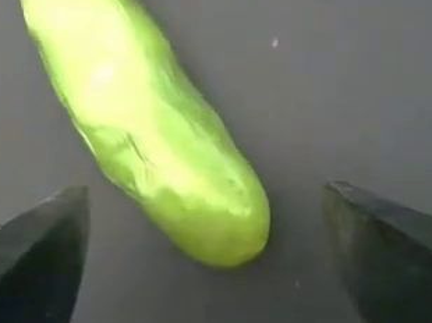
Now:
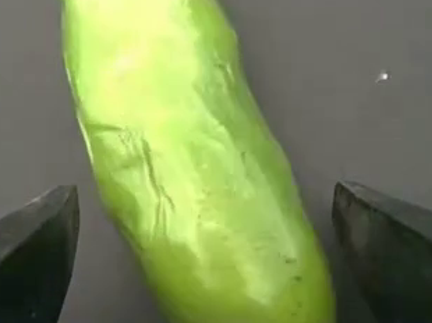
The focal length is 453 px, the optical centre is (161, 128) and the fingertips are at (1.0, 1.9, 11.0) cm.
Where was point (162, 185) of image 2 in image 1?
[146, 157]
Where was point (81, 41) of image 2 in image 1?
[62, 69]
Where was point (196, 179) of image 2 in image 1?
[169, 148]
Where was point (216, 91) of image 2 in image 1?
[164, 84]
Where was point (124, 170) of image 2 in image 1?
[117, 153]
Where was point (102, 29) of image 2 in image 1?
[75, 58]
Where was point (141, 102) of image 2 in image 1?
[117, 104]
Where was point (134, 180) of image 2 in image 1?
[126, 158]
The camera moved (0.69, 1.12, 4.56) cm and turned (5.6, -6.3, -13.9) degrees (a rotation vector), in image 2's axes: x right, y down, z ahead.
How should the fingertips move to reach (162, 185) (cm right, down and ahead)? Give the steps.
Match in image 1: (146, 157)
Lens distortion: small
Without the rotation = (146, 157) rotated by (-5.6, 6.3, 13.9) degrees = (184, 203)
Shift in x = 184 - 162 = 22 px
Pixels from centre = 184 - 161 = 23 px
Depth = (focal length * move right - pixels from centre * move ahead) / shift = (453 * 0.69 - 23 * 4.56) / 22 = (312.57 - 104.88) / 22 = 207.69 / 22 = 9.4 cm
Right of the camera = (x - centre x) * depth / focal length = (162 - 161) * 9.4 / 453 = 0.0 cm
Down from the camera = (y - centre y) * depth / focal length = (185 - 128) * 9.4 / 453 = 1.2 cm
Offset = (right, down, depth) - fingertips = (0.0, 1.2, 9.4) - (1.0, 1.9, 11.0) = (-1.0, -0.7, -1.6) cm
Would closing now pinch that exact spot? maybe
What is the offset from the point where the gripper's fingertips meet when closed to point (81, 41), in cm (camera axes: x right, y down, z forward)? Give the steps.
Match in image 1: (62, 69)
Lens distortion: small
Without the rotation = (62, 69) rotated by (-5.6, 6.3, 13.9) degrees = (125, 98)
Shift in y = 98 - 41 = 57 px
Pixels from centre = 98 - 128 = -30 px
Depth = (focal length * move down - pixels from centre * move ahead) / shift = (453 * 1.12 - (-30) * 4.56) / 57 = (507.36 - (-136.8)) / 57 = 644.16 / 57 = 11.3 cm
Right of the camera = (x - centre x) * depth / focal length = (81 - 161) * 11.3 / 453 = -2.0 cm
Down from the camera = (y - centre y) * depth / focal length = (41 - 128) * 11.3 / 453 = -2.2 cm
Offset = (right, down, depth) - fingertips = (-2.0, -2.2, 11.3) - (1.0, 1.9, 11.0) = (-3.0, -4.1, 0.3) cm
Would closing now pinch that exact spot? no
